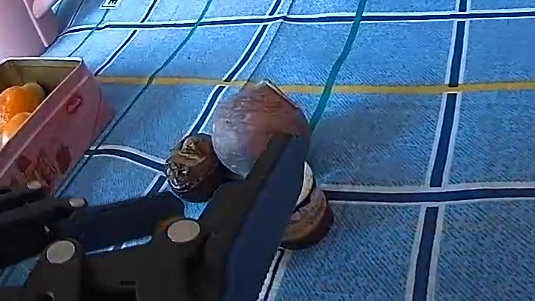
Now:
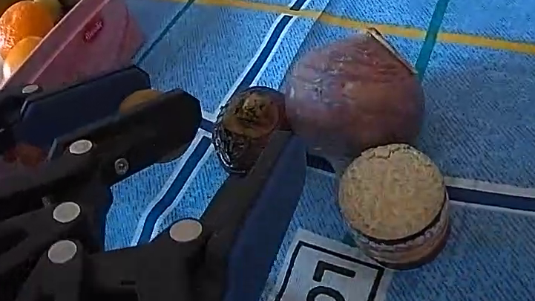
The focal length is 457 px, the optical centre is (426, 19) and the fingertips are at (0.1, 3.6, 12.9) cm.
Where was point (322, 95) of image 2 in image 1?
[231, 125]
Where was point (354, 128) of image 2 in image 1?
[252, 147]
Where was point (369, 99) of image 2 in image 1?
[261, 125]
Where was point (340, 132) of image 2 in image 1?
[244, 151]
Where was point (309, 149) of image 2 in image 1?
[229, 166]
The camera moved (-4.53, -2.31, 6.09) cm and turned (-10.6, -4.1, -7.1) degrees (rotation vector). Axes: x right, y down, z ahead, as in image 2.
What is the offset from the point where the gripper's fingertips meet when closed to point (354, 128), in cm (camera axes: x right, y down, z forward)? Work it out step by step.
In image 1: (252, 147)
Lens distortion: too large to triangulate
Estimated depth ≈ 14.1 cm
Right of the camera = (x - centre x) · depth / focal length = (354 - 426) · 14.1 / 457 = -2.2 cm
Down from the camera = (y - centre y) · depth / focal length = (128 - 19) · 14.1 / 457 = 3.4 cm
Offset = (right, down, depth) - fingertips = (-2.2, 3.4, 14.1) - (0.1, 3.6, 12.9) = (-2.3, -0.2, 1.2) cm
Between the fingers? maybe
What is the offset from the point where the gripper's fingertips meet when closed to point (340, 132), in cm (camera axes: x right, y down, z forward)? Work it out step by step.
In image 1: (244, 151)
Lens distortion: too large to triangulate
Estimated depth ≈ 14.1 cm
Right of the camera ≈ -2.8 cm
Down from the camera ≈ 3.6 cm
Offset = (right, down, depth) - fingertips = (-2.8, 3.6, 14.1) - (0.1, 3.6, 12.9) = (-2.9, 0.0, 1.2) cm
Between the fingers? maybe
